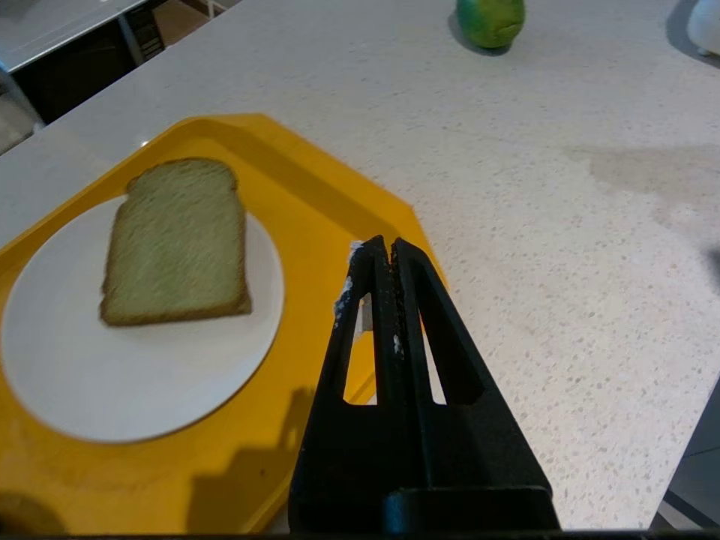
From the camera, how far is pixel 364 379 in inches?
13.40

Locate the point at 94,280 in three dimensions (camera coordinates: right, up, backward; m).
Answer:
(-0.212, -0.008, -0.374)

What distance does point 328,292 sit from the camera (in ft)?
1.253

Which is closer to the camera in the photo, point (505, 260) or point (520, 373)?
point (520, 373)

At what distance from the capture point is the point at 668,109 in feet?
1.629

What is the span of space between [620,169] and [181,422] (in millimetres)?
434

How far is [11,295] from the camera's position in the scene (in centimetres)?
35.1

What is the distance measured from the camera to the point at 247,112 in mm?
446

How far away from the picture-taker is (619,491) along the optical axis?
31.4 cm

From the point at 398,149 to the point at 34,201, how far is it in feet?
1.108

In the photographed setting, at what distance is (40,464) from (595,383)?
0.390 meters

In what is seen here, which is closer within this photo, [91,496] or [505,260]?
[91,496]

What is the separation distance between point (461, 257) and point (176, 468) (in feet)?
0.872

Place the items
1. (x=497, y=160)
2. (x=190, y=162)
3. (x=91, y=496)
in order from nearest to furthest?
1. (x=91, y=496)
2. (x=190, y=162)
3. (x=497, y=160)

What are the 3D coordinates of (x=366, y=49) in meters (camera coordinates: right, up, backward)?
(0.006, 0.246, -0.537)

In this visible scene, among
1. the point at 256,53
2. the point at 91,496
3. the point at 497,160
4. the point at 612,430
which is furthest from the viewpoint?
the point at 256,53

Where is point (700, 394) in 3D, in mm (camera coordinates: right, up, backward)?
(243, -89, -349)

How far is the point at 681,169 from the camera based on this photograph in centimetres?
45.6

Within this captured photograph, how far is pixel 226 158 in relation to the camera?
1.481 feet

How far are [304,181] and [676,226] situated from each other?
0.324 metres

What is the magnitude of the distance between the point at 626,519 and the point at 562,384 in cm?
9.0

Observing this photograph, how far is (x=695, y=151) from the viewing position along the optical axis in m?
0.468

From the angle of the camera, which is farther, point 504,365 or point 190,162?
point 190,162
